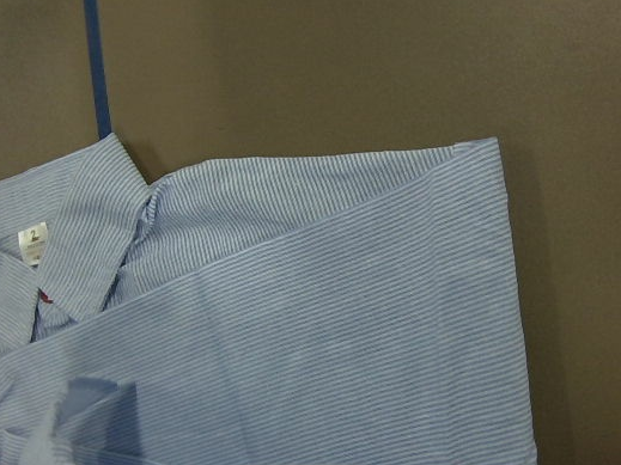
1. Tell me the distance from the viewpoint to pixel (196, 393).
Approximately 32.0 centimeters.
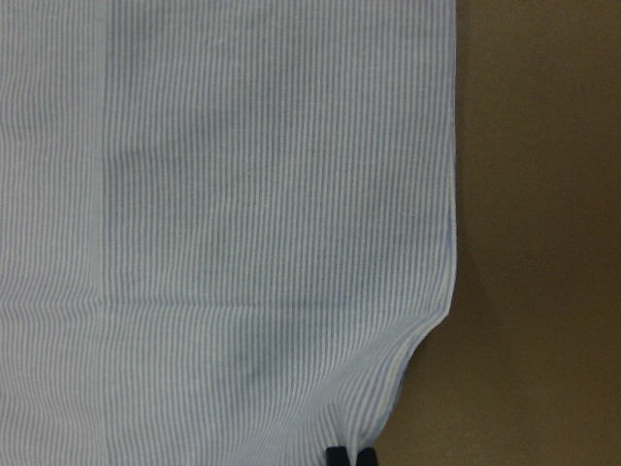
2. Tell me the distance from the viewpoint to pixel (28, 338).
Approximately 20.9 centimeters.
